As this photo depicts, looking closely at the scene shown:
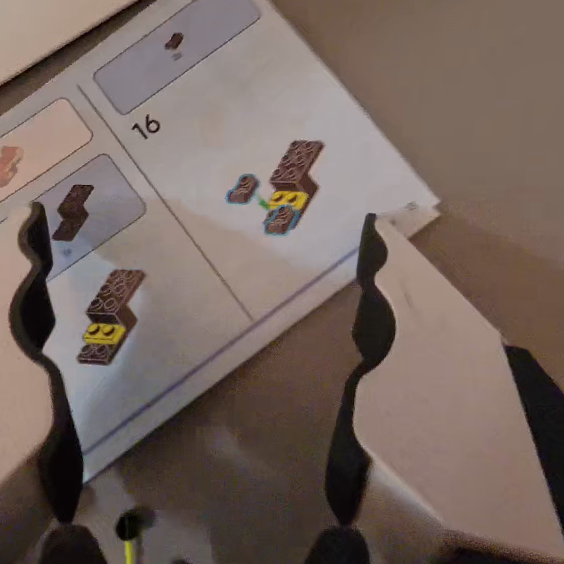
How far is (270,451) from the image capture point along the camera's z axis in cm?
15.3

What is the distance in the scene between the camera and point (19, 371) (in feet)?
0.255

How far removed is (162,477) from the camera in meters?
0.149

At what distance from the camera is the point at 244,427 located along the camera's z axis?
15.3cm

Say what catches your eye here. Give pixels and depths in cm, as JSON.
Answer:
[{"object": "open instruction booklet", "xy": [197, 179], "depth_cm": 15.5}]

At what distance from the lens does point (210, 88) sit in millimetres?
157
